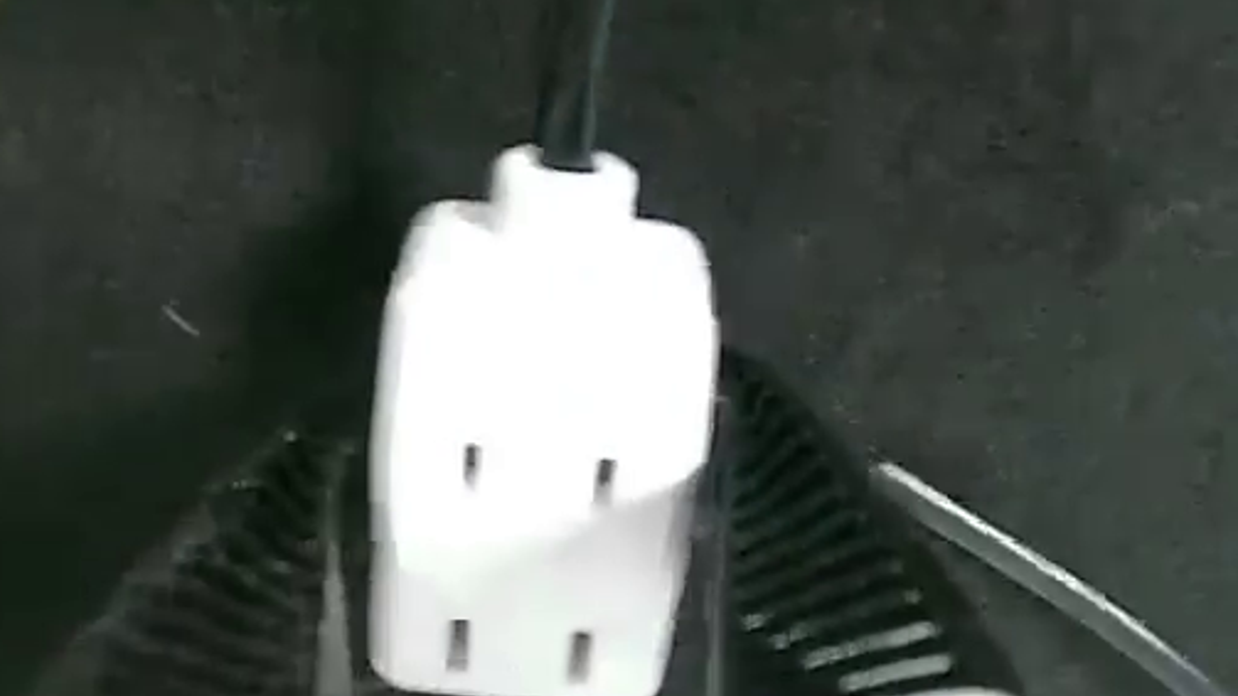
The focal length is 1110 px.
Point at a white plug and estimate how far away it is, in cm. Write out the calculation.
Position in the image: (552, 333)
Edges: (374, 410), (707, 442)
Apparent size = √((707 − 374)² + (442 − 410)²) = 335 px
Actual size ≈ 3.4 cm
Depth = focal length × actual size ÷ apparent size = 1110 × 3.4 ÷ 335 = 11.3 cm
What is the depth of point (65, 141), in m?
0.13
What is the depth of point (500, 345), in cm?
10.9
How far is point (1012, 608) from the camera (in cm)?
17.0
